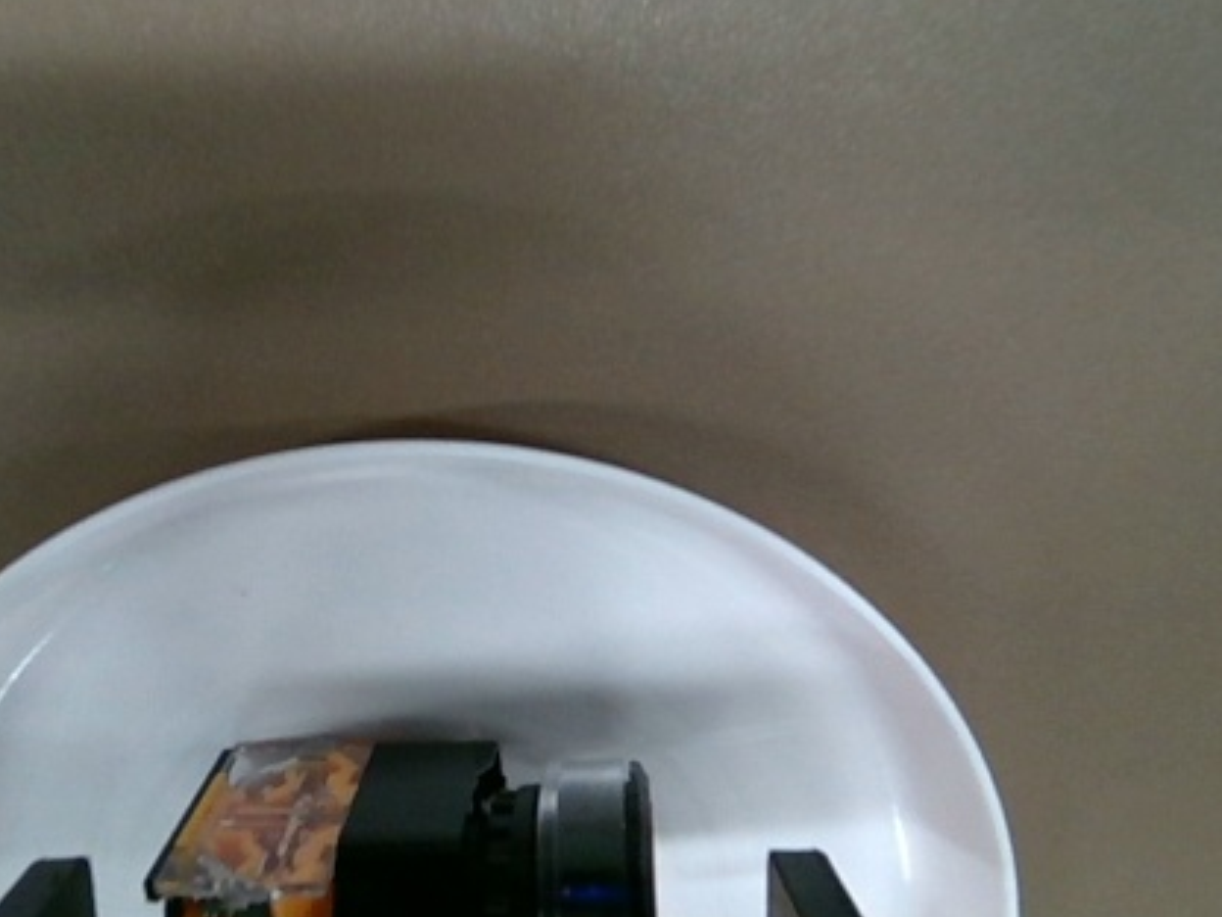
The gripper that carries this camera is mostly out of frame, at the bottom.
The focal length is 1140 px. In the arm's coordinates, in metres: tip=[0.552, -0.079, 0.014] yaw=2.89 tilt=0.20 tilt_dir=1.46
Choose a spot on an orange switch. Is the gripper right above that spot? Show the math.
Orange switch: at (412, 897)
Where the gripper would land: (431, 874)
Offset right in the image ≈ -0.002 m
Offset up in the image ≈ 0.007 m, after correcting for the viewing angle (in raw pixels, the point is below the landing spot)
Image right, in the arm's axes = (cos(yaw), sin(yaw)) = (cos(2.89), sin(2.89)) = (-0.969, 0.249)
Image up, in the arm's axes = (-sin(yaw), cos(yaw)) = (-0.249, -0.969)
Move = offset right · image right + offset up · image up = -0.002 · (-0.969, 0.249) + 0.007 · (-0.249, -0.969) = (0.000, -0.007) m
Goal = tip + move = (0.552, -0.079) + (0.000, -0.007) = (0.552, -0.086) m
Distance to move = √(0.000² + (-0.007)²) = 0.007 m
Lined up (within 0.02 m)? 0.007 < 0.02, so yes
